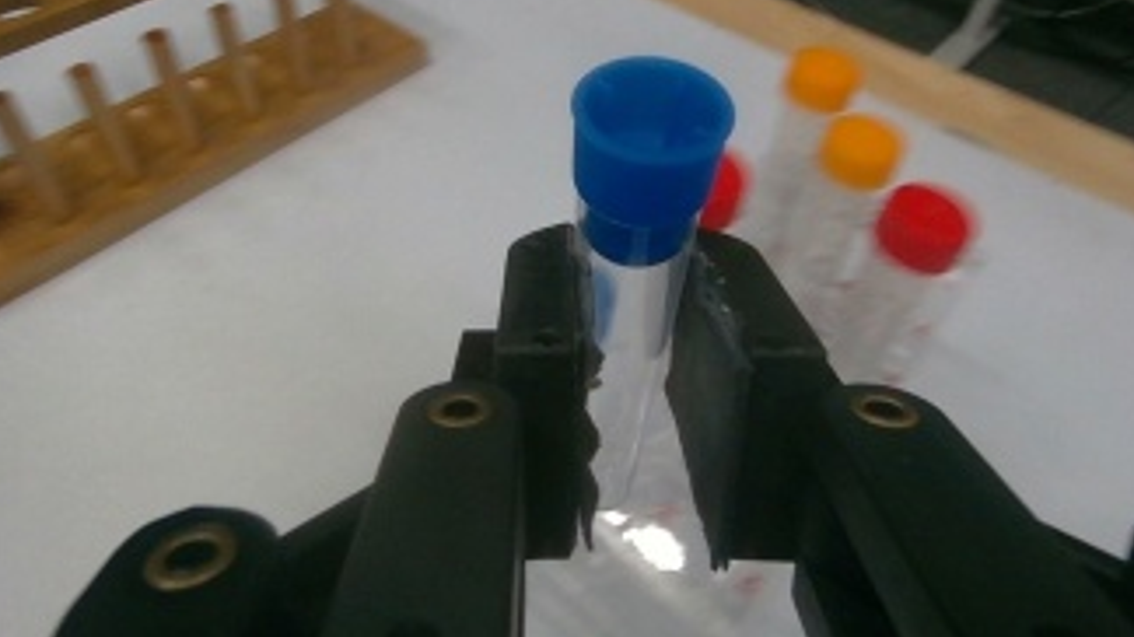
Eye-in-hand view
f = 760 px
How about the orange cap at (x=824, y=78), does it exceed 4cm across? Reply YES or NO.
NO.
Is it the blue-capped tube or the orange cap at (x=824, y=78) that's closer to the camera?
The blue-capped tube.
